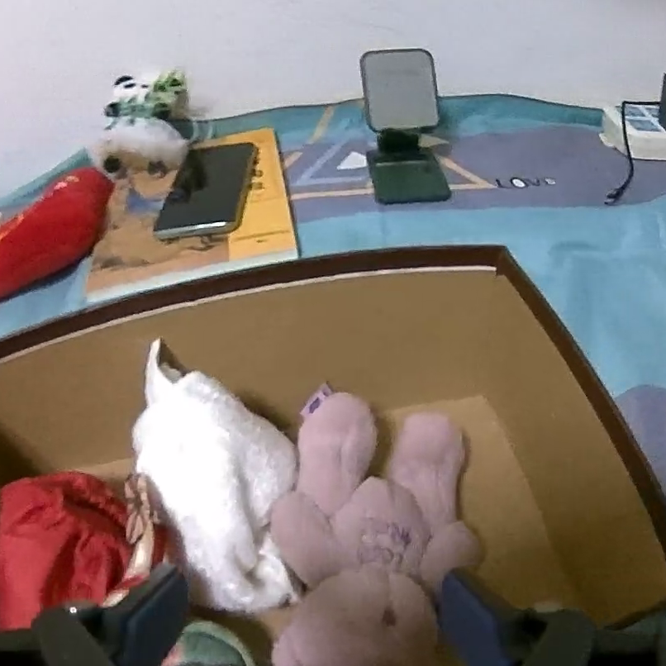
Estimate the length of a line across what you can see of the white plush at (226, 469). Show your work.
True span: about 6.7 cm
Endpoints: (161, 504), (288, 438)
Span in the image = sqrt((288 - 161)^2 + (504 - 438)^2) = 143 px
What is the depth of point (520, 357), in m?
0.300
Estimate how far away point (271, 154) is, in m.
0.578
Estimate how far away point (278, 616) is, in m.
0.294
